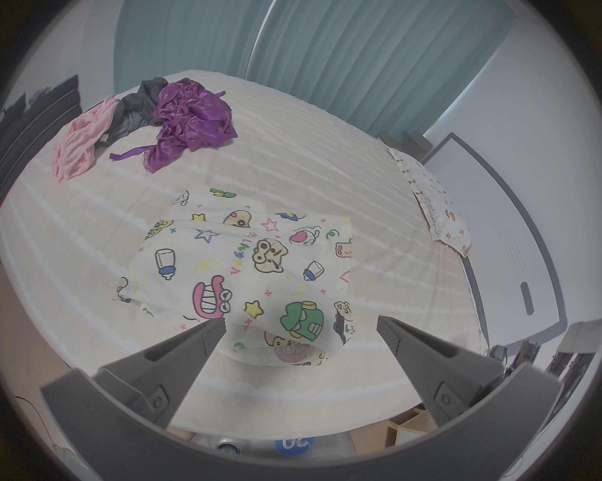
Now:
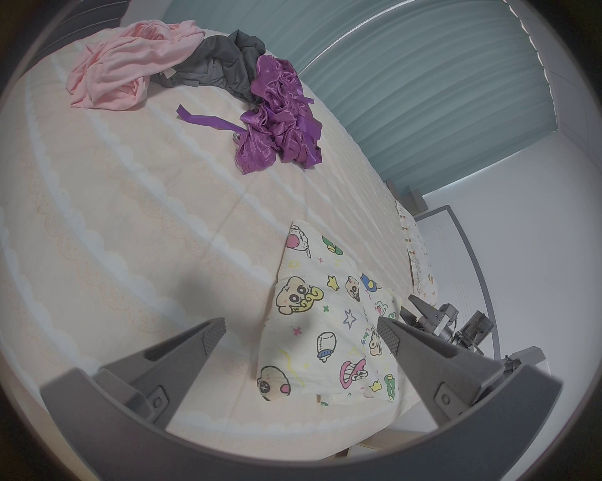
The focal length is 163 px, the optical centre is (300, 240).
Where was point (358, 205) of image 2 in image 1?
[303, 157]
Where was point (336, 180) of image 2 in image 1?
[266, 144]
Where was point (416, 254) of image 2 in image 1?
[425, 192]
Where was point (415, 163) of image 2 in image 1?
[398, 105]
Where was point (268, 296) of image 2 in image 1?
hidden
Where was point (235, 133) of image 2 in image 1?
[146, 151]
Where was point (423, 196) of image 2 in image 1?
[424, 135]
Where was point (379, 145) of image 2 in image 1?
[353, 102]
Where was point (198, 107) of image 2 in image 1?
[126, 147]
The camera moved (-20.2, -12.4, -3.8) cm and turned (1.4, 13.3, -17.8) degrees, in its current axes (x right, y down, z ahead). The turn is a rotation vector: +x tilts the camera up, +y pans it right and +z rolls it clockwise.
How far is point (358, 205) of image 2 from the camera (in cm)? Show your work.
In image 1: (303, 157)
Lens distortion: small
Corrected for the turn = (303, 157) rotated by (-1.4, -13.3, 17.8) degrees = (290, 161)
Parallax in x = 290 - 358 = -68 px
Pixels from centre = 290 - 300 = -10 px
Depth = (focal length * move right - pixels from centre * move ahead) / parallax = (163 * (-20.2) - (-10) * (-3.8)) / (-68) = (-3292.6 - 38) / (-68) = -3330.6 / (-68) = 49.0 cm
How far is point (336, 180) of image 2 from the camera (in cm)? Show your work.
In image 1: (266, 144)
Lens distortion: too large to triangulate
Estimated depth ≈ 43.1 cm
